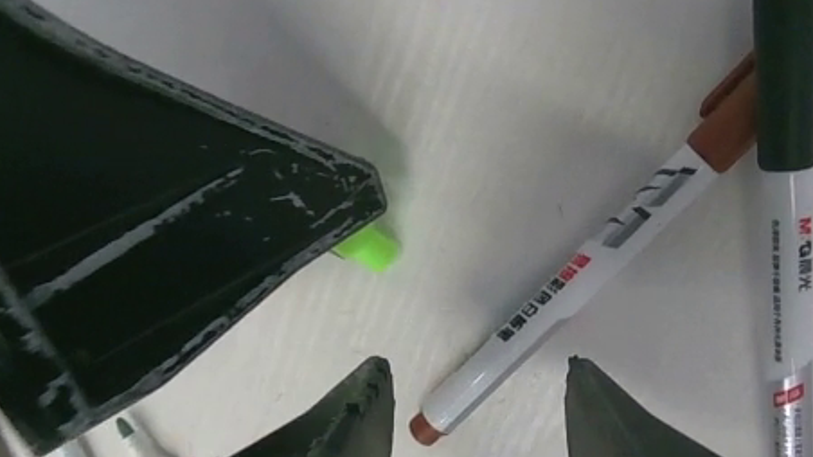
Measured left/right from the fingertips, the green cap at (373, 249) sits 27 millimetres left.
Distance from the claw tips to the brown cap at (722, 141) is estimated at 70 millimetres.
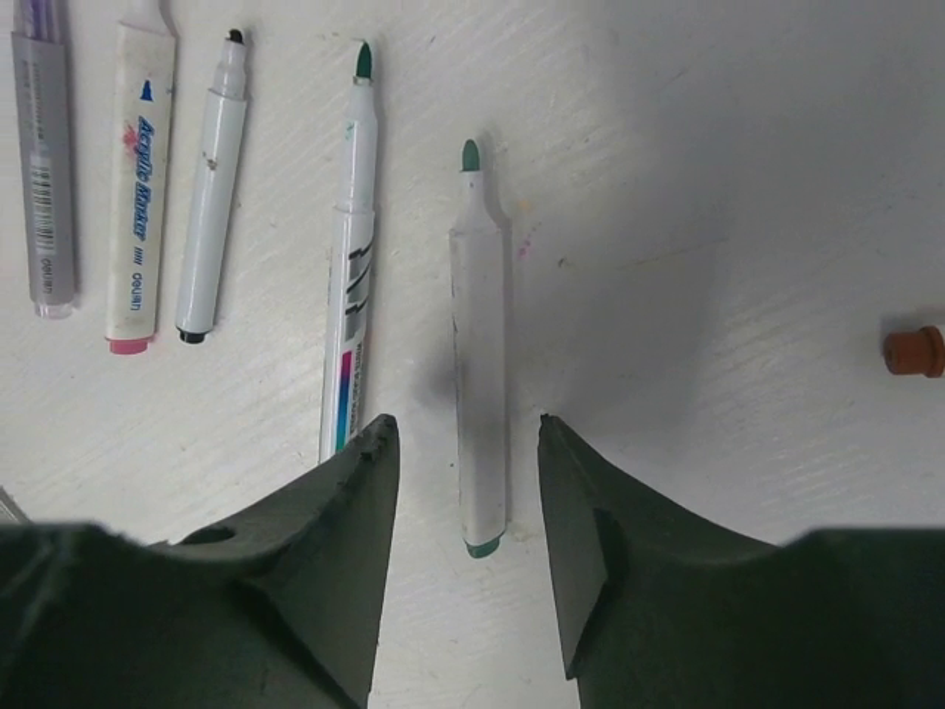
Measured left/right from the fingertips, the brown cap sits 89 millimetres right.
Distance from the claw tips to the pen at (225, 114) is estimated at 98 millimetres.
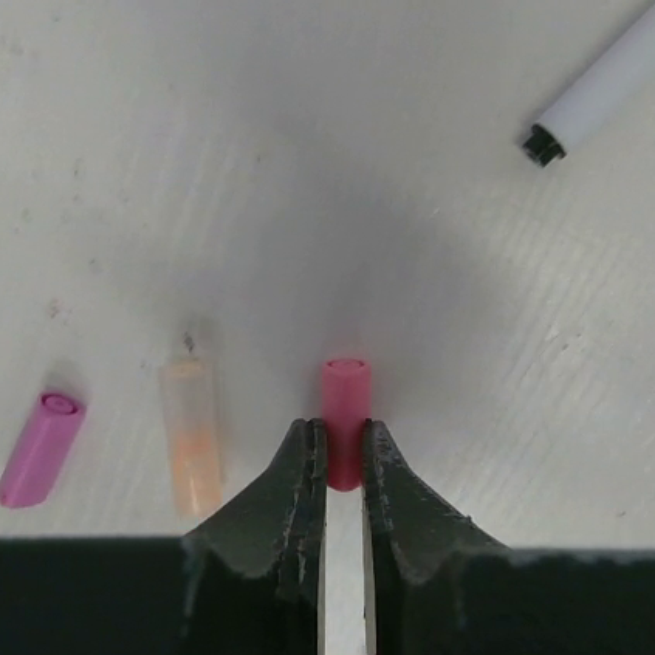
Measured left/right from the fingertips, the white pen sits 63 millimetres right.
